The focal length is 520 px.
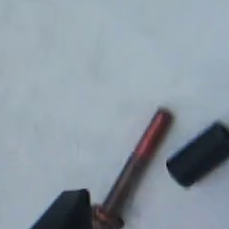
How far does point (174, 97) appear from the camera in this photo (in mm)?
267

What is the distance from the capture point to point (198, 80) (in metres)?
0.26

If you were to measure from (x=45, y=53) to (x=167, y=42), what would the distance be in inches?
2.66

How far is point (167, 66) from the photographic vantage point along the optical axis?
0.26 meters

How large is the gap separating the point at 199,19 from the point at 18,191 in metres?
0.14

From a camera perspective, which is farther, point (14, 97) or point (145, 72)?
point (14, 97)

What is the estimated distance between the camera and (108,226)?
278 millimetres

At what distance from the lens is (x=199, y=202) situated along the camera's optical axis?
0.907ft

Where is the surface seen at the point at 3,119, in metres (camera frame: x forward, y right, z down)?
(0.301, -0.061, 0.002)

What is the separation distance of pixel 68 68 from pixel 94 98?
21 millimetres

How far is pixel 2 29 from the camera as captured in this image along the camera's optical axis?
0.944ft

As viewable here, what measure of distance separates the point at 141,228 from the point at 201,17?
0.391ft

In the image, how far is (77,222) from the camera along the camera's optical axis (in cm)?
10.8

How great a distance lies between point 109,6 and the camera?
0.873 ft

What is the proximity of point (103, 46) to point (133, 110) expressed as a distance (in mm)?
37

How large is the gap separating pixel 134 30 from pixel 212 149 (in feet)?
0.24

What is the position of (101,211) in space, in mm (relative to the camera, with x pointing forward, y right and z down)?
(278, -6, 50)

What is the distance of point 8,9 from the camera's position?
0.28m

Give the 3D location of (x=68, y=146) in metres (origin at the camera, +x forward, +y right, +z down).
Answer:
(0.292, -0.025, 0.017)
